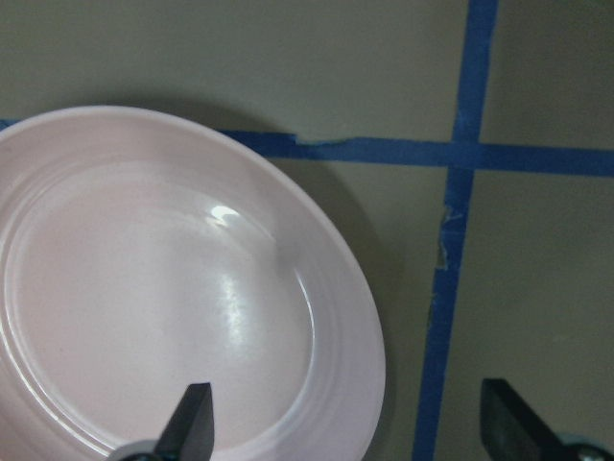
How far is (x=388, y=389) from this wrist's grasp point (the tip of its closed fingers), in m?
0.044

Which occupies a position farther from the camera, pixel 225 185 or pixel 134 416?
pixel 134 416

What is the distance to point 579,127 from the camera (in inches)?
6.09

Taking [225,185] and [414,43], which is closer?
[414,43]

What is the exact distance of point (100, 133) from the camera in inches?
6.66

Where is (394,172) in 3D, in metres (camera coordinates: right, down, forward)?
(0.032, -0.022, 0.168)

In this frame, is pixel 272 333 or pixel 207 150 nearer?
pixel 207 150

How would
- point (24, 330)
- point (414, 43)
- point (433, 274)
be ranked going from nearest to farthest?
point (414, 43) → point (433, 274) → point (24, 330)

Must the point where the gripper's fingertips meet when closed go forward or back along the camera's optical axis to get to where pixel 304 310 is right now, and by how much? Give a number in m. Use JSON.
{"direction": "forward", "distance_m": 0.030}

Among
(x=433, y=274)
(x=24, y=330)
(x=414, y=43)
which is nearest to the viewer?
(x=414, y=43)

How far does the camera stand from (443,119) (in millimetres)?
161

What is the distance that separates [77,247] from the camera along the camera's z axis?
0.199m

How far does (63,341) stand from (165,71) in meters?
0.141

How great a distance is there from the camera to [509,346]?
0.183m

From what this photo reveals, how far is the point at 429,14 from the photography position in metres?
0.151

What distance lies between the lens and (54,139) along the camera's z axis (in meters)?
0.170

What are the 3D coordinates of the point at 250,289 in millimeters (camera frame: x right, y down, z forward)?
(-26, 26, 191)

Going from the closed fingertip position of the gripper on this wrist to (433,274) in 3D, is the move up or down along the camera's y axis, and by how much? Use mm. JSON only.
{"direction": "up", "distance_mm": 41}

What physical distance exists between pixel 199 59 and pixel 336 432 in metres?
0.170

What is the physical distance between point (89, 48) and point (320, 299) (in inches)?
5.31

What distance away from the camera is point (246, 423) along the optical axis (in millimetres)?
213

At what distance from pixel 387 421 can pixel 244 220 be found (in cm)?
11.1

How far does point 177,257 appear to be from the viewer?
0.192 meters

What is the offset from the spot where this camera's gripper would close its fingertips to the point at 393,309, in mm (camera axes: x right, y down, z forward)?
(22, -25, 24)

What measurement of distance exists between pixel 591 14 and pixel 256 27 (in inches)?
4.43

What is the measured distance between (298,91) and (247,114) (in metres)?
0.021

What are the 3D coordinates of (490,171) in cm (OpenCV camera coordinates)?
(6.6, -2.1, 16.4)
